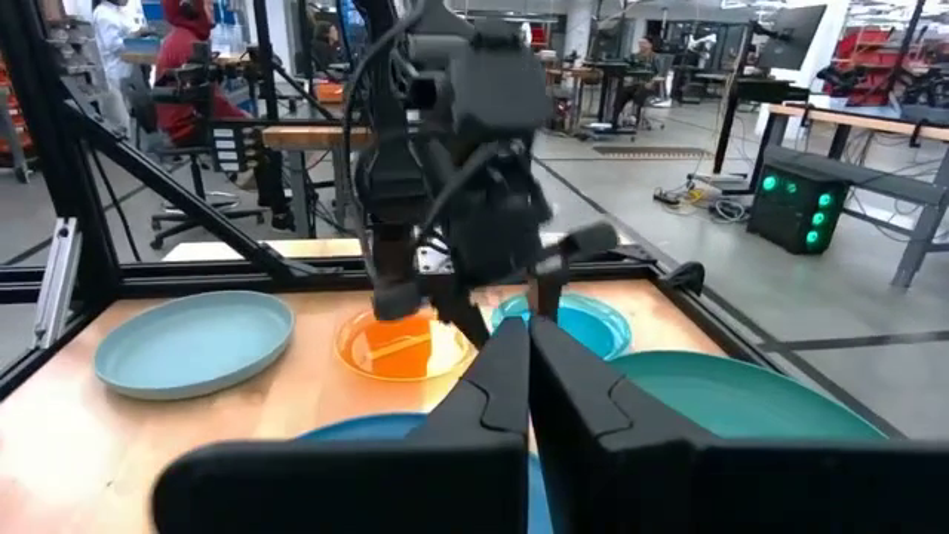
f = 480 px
Suppose the image is cut down the middle and the two halves trade places. Would the part of the green plate at (736, 398) then sit in the right-hand half? No.
Which side edge, right or left, could the green plate at (736, 398) reach with the shorter sideways trip? Right.
